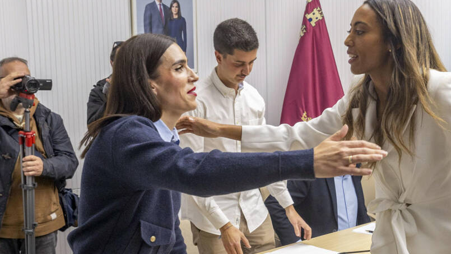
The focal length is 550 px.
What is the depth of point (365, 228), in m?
2.71
